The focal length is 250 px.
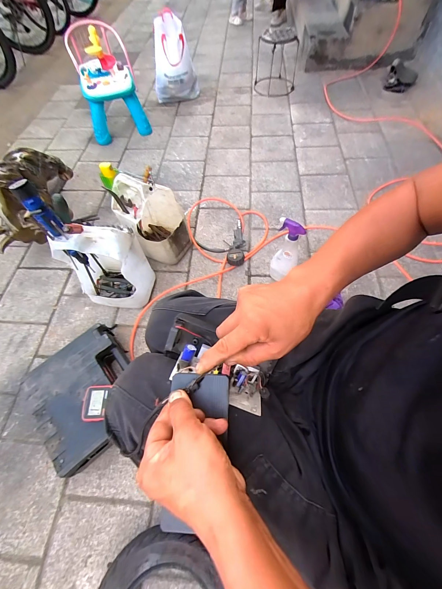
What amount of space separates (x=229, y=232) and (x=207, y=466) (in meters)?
0.995

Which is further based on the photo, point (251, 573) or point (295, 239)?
point (295, 239)

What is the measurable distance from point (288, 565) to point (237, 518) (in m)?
0.063

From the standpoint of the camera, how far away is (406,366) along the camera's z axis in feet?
0.741

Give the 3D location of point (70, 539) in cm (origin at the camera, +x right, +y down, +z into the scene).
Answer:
(-37.9, 61.9, 62.8)

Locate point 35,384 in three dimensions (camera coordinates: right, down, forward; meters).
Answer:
(-0.536, 0.260, 0.720)

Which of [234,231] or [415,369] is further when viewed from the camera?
[234,231]

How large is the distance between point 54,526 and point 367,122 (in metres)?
2.214

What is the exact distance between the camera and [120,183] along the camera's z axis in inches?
32.09

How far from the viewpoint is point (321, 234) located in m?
1.095

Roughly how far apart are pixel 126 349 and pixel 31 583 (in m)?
0.580

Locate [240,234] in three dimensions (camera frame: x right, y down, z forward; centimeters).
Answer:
(8.4, -26.2, 108.3)

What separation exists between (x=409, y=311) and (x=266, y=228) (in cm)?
90.8

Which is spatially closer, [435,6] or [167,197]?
[167,197]

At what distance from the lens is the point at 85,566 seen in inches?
23.72

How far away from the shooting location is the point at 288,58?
1.878 metres

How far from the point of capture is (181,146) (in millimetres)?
1405

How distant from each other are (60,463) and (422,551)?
29.74 inches

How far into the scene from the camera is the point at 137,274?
2.733 ft

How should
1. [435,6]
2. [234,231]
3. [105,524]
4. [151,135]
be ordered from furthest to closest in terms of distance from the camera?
[435,6]
[151,135]
[234,231]
[105,524]

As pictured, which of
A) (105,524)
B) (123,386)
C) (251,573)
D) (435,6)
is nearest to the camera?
(251,573)

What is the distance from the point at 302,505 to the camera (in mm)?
286

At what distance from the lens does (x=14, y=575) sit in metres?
0.596
